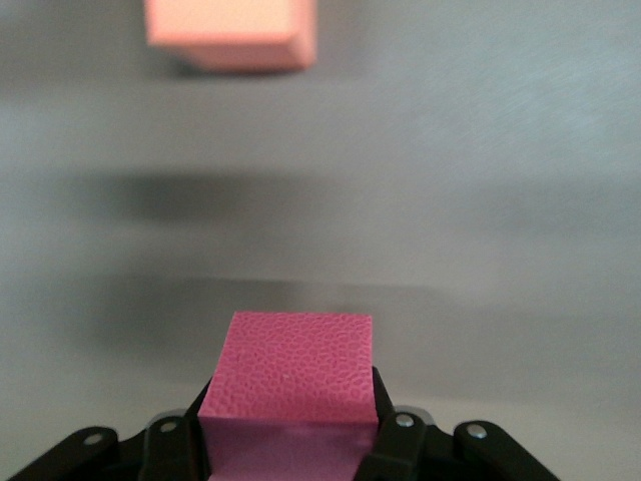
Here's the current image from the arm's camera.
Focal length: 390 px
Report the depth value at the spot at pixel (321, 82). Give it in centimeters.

The camera is 21.1 cm from the spot at pixel (321, 82).

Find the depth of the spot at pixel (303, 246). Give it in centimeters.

Somewhere near 23.4 cm.

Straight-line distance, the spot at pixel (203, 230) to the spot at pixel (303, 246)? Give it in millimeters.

62 mm

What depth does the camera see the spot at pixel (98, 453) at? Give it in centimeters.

Estimated at 10.1 cm.

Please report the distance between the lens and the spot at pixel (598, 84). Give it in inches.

7.9 in.

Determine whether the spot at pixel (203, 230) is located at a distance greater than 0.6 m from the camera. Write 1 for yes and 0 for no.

0

